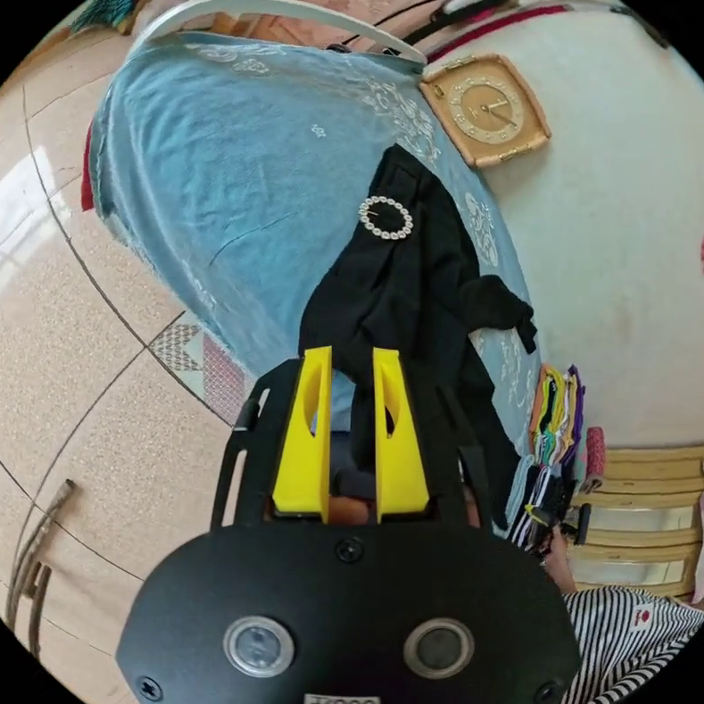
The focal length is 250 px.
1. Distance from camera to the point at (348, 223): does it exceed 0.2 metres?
yes
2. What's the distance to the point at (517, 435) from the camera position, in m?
That's 0.894 metres.
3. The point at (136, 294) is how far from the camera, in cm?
Estimated at 59.4 centimetres.
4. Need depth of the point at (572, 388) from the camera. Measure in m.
0.971 metres from the camera.
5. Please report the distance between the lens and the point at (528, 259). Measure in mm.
The point at (528, 259) sits about 971 millimetres away.
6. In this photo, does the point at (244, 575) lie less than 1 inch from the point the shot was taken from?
no
